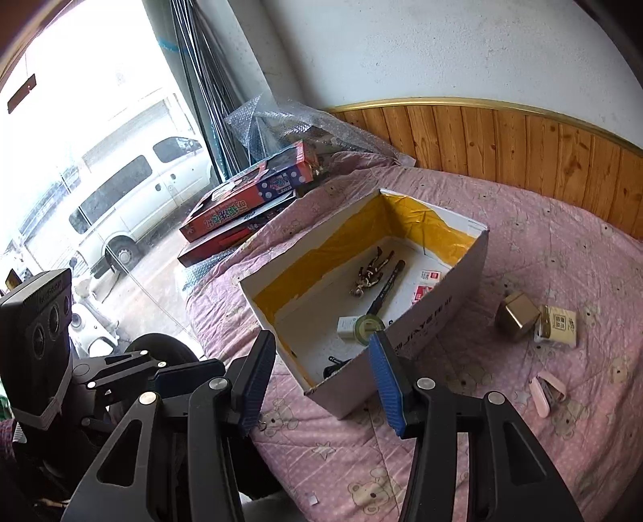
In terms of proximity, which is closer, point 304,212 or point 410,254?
point 410,254

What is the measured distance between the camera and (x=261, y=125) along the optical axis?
0.867 metres

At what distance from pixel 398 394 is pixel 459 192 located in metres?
0.632

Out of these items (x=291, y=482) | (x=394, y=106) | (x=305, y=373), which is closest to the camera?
(x=291, y=482)

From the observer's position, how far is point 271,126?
870 millimetres

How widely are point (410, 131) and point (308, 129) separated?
0.365 meters

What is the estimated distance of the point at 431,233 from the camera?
390mm

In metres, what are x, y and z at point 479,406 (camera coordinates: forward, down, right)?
(0.063, 0.046, 0.054)

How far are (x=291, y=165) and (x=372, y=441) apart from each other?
2.159ft

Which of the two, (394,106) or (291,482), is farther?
(394,106)

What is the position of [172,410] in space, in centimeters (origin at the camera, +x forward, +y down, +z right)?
(6.3, 4.7, -5.1)

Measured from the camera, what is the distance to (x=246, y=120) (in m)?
0.799

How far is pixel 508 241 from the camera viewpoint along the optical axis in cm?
38.6

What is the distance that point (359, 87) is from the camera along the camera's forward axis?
654 millimetres

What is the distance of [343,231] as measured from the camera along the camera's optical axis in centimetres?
43.8

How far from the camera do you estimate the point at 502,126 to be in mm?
410

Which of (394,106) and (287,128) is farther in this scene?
(287,128)

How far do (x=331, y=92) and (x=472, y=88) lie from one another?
0.530 metres

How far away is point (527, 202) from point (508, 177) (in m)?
0.102

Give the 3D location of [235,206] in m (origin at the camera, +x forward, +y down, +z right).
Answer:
(0.702, -0.200, -0.261)

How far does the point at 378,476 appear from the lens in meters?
0.211

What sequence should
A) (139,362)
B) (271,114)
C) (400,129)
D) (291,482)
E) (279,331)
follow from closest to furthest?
(139,362), (291,482), (279,331), (400,129), (271,114)

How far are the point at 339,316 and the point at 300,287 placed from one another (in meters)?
0.087
